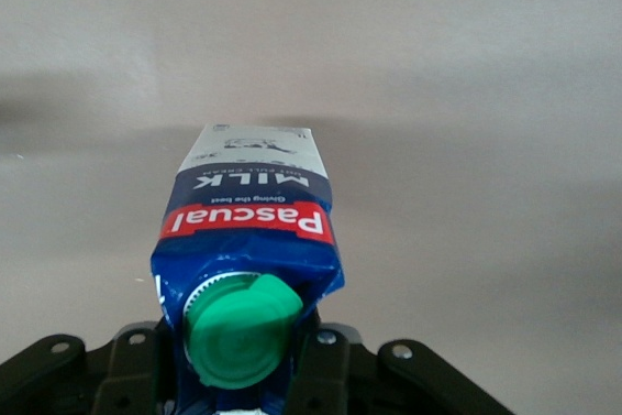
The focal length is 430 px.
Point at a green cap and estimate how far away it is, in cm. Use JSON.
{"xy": [242, 317], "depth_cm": 11.8}
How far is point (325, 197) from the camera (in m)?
0.164
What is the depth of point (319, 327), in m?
0.123
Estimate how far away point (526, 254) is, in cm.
43.0
